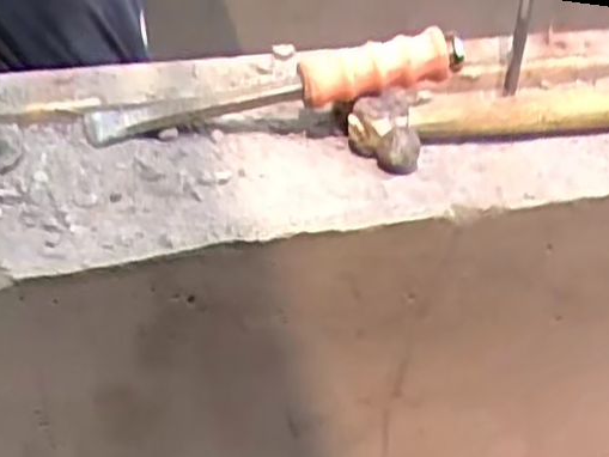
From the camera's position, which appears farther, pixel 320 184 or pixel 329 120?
pixel 329 120

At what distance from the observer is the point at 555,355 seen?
586 millimetres

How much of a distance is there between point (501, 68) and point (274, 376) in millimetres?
287

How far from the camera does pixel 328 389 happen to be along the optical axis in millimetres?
526

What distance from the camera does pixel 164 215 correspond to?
1.488ft

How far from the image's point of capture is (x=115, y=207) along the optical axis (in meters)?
0.457

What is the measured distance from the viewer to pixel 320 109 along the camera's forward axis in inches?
21.00

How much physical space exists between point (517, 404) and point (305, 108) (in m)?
0.260

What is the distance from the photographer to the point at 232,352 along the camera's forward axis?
48.4 centimetres

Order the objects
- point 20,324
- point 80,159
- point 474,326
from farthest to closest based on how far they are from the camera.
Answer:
point 474,326
point 80,159
point 20,324

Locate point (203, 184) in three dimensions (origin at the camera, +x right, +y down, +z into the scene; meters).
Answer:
(-0.057, -0.025, 0.479)

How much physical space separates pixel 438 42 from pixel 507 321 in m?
0.180

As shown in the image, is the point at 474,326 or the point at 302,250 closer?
the point at 302,250

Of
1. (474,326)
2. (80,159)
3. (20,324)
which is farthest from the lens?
(474,326)

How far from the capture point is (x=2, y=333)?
1.379ft

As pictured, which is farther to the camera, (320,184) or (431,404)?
(431,404)

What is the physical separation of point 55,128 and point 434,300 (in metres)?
0.253

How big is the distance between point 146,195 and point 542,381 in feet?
1.023

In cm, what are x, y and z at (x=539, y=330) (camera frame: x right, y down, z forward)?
(15.3, 6.7, 56.3)

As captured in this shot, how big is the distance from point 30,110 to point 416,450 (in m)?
0.346

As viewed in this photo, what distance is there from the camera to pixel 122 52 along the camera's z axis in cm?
89.5

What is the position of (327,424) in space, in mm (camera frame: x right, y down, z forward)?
(14, 125, 544)

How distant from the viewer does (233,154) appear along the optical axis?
0.511m
